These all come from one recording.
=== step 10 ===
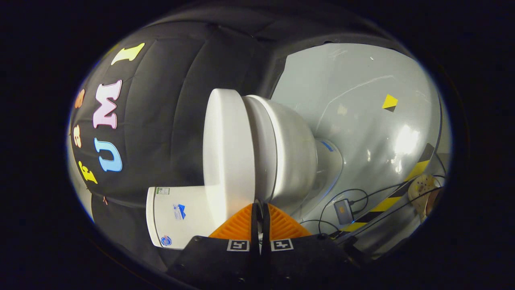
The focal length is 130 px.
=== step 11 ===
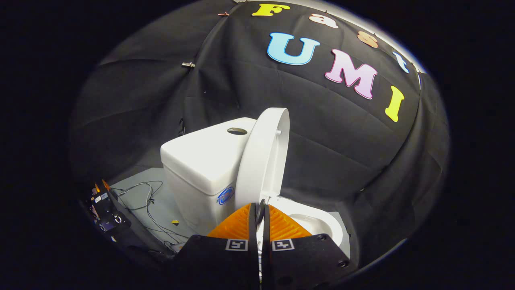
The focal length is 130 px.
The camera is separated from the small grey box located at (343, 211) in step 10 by 323mm.
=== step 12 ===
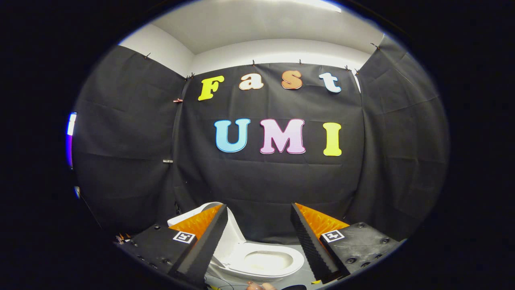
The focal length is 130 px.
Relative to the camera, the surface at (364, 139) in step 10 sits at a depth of 319mm.
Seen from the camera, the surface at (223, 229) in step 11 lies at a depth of 89mm.
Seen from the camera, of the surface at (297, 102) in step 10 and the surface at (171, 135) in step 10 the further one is the surface at (171, 135) in step 10.
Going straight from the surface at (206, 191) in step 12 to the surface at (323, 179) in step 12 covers 1018mm.
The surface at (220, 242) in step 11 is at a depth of 64mm.
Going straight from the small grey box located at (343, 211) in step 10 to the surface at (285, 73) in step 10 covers 807mm.
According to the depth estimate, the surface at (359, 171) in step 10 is 325mm from the camera.
